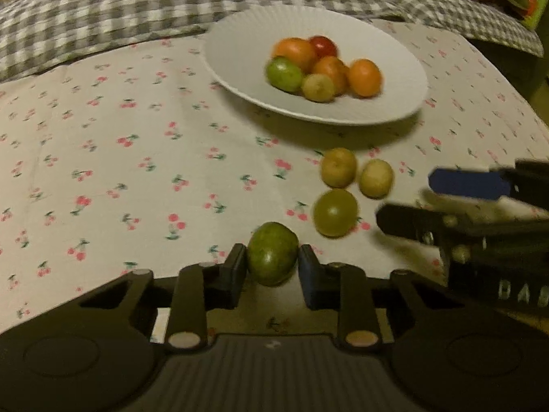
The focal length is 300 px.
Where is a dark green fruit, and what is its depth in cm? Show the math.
Location: (272, 253)
Edges: (266, 286), (276, 222)
Span in pixels = √((276 − 266)² + (286 − 222)²) = 65 px
True span ≈ 3.4 cm
Depth = focal length × true span ÷ span in pixels = 300 × 3.4 ÷ 65 = 15.7 cm
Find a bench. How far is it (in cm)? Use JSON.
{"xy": [74, 150], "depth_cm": 21.5}
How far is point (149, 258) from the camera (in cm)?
17.2
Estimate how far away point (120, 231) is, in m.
0.180
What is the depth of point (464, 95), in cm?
31.4
